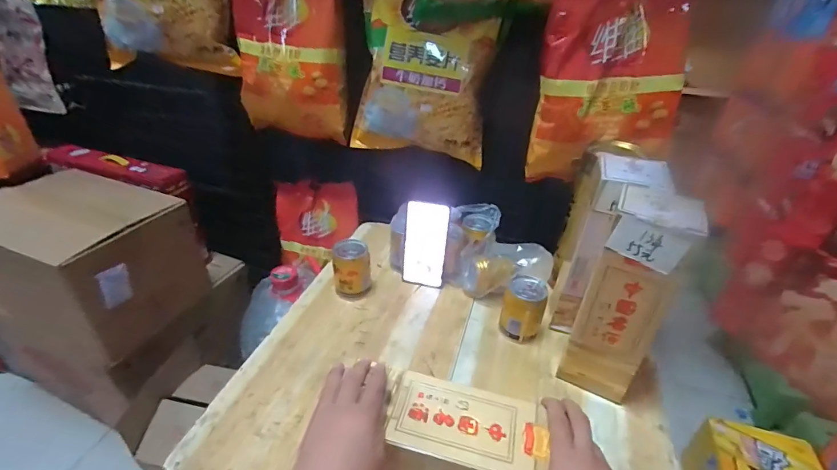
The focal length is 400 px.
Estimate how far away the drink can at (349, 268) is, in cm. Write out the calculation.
Edges: (349, 238), (356, 297)
True span across the view ~ 10.5 cm
Apparent span = sqrt((356 - 349)**2 + (297 - 238)**2) = 59 px
Distance = focal length * true span / apparent span = 400 * 10.5 / 59 = 71.2 cm
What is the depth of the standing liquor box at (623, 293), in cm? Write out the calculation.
Edges: (671, 192), (596, 394)
True span across the view ~ 28.4 cm
Apparent span = sqrt((671 - 596)**2 + (394 - 192)**2) = 215 px
Distance = focal length * true span / apparent span = 400 * 28.4 / 215 = 52.8 cm
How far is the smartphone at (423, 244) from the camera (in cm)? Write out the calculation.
Edges: (430, 203), (420, 285)
True span across the view ~ 14.9 cm
Apparent span = sqrt((430 - 420)**2 + (285 - 203)**2) = 83 px
Distance = focal length * true span / apparent span = 400 * 14.9 / 83 = 71.8 cm
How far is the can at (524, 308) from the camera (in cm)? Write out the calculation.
Edges: (530, 276), (513, 339)
True span across the view ~ 10.3 cm
Apparent span = sqrt((530 - 513)**2 + (339 - 276)**2) = 65 px
Distance = focal length * true span / apparent span = 400 * 10.3 / 65 = 63.4 cm
